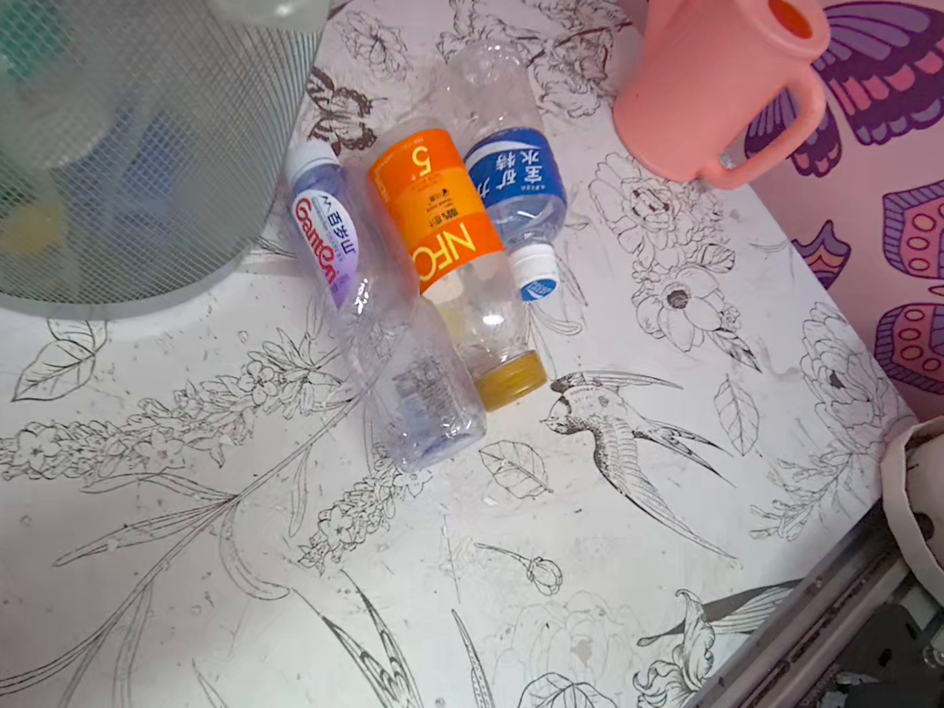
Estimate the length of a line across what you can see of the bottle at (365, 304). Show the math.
Real span ≈ 4.9 cm
Opposite edges: (332, 320), (414, 281)
Apparent span = sqrt((414 - 332)^2 + (320 - 281)^2) = 91 px
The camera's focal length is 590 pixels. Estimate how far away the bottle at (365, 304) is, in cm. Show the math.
Depth = focal length * real span / apparent span = 590 * 4.9 / 91 = 31.8 cm
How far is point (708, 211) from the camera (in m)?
0.505
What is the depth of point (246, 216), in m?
0.300
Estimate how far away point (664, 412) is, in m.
0.408
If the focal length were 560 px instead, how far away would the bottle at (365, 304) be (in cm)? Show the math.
Depth = focal length * real span / apparent span = 560 * 4.9 / 91 = 30.2 cm
